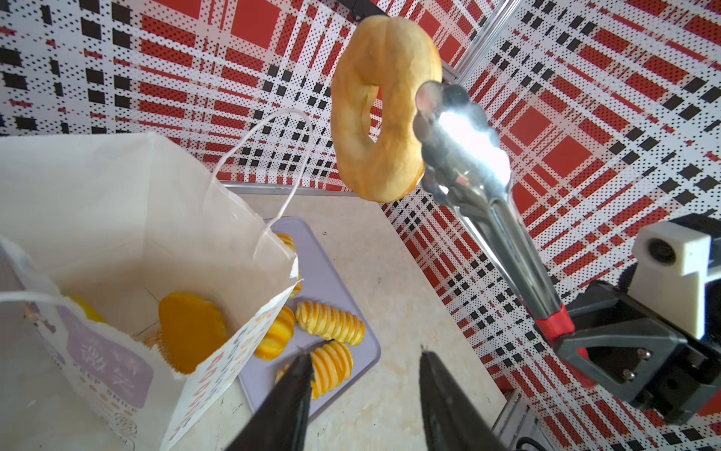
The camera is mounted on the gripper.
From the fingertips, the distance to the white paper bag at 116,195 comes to 13 inches.
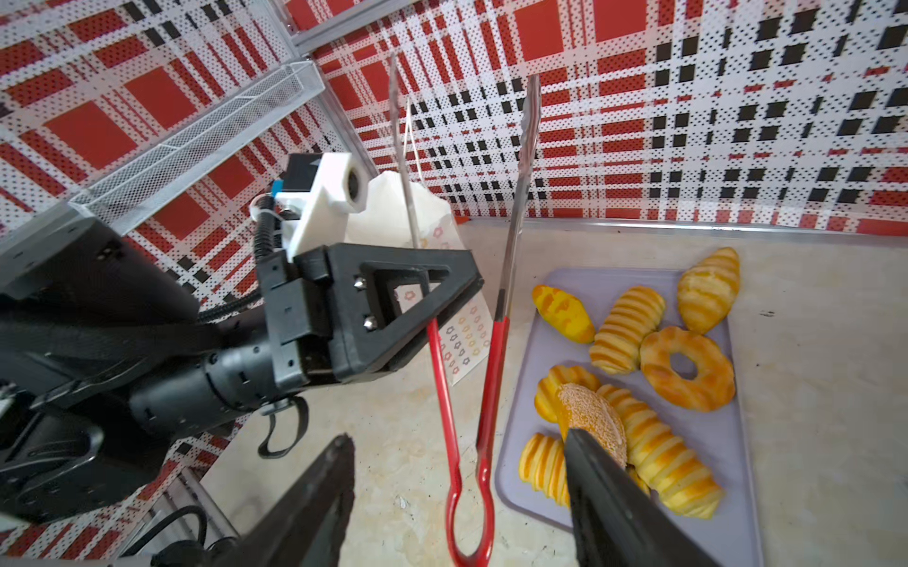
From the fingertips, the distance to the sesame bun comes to 12 inches.
